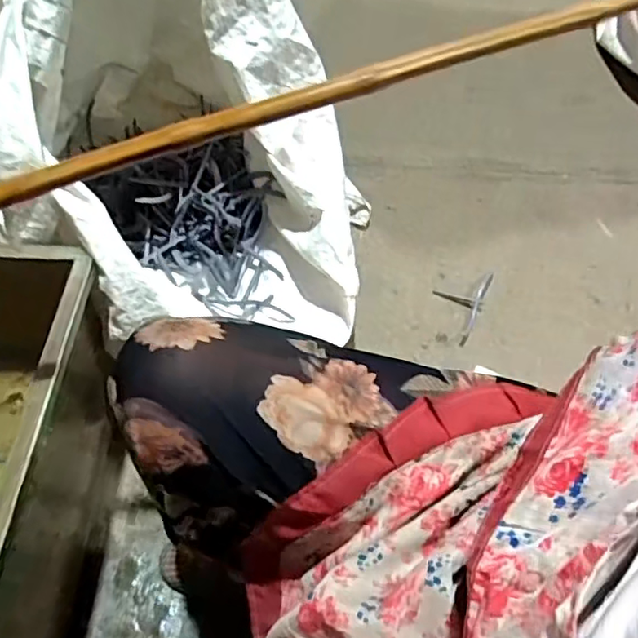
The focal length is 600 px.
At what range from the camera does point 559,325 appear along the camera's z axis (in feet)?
3.212

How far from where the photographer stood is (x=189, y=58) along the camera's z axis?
1.126 metres

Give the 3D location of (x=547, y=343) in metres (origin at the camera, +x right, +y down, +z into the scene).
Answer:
(0.360, 0.040, 0.946)

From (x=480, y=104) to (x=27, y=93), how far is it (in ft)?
3.302

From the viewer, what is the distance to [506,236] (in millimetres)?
1129

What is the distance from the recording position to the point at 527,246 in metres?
1.116

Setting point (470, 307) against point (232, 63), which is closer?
point (232, 63)

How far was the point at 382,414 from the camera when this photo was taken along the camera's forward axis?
0.397m

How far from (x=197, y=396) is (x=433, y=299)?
0.718 m

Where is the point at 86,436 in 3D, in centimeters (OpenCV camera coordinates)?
(-31.0, 15.7, 80.5)

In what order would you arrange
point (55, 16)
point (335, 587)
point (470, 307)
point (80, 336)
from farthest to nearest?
point (470, 307) → point (80, 336) → point (55, 16) → point (335, 587)

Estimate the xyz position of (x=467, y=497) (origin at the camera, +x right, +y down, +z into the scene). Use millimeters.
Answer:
(98, 118, 396)

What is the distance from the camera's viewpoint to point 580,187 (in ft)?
4.001

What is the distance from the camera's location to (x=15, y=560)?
69.4 centimetres

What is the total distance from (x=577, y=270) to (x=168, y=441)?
919mm

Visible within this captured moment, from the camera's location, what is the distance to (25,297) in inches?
30.51

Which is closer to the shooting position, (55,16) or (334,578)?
(334,578)

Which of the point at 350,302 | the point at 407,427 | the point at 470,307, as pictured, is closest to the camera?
the point at 407,427

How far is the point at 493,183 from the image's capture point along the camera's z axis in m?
1.209

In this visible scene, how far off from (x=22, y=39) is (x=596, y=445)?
0.666 m

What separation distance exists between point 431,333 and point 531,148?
558 mm

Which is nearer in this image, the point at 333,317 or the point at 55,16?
the point at 55,16

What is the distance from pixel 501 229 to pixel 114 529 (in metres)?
0.832
